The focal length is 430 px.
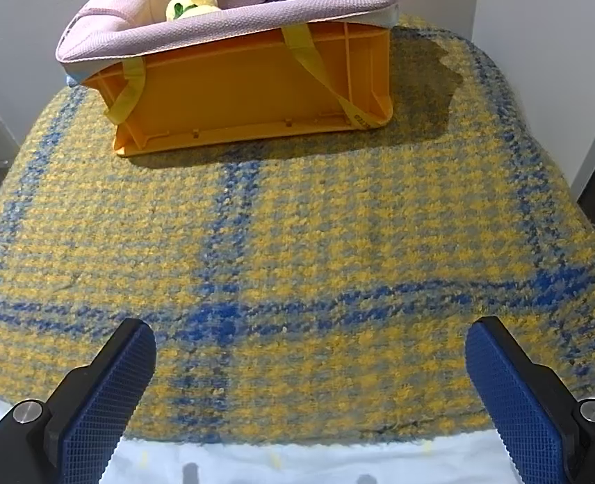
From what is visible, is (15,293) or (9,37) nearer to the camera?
(15,293)

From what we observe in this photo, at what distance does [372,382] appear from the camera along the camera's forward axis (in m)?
0.267

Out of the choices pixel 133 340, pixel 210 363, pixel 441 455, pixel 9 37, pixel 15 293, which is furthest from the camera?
pixel 9 37

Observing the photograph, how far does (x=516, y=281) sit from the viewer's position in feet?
0.929

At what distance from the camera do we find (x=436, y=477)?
0.721 feet

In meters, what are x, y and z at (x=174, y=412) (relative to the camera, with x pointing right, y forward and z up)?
(-0.088, 0.278, -0.123)

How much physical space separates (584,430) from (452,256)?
250mm

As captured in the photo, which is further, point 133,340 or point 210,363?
point 210,363

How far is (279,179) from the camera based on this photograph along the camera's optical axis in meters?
0.382

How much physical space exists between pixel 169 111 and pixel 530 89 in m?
0.383

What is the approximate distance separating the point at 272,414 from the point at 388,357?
87mm

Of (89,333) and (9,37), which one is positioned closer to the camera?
(89,333)

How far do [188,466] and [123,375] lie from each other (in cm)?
20.5

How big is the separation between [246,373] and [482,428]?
0.536ft

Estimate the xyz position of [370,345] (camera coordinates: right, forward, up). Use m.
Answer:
(0.049, 0.284, -0.072)

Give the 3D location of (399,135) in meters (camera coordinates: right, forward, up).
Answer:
(0.096, 0.384, 0.099)

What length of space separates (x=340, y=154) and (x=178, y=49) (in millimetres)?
174

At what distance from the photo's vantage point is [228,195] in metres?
0.382

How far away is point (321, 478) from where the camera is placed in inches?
9.30

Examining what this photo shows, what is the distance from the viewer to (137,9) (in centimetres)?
35.5

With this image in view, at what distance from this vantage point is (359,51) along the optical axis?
1.087ft

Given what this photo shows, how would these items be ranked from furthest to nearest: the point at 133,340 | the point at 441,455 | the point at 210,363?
1. the point at 210,363
2. the point at 441,455
3. the point at 133,340

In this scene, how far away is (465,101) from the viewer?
0.390 metres
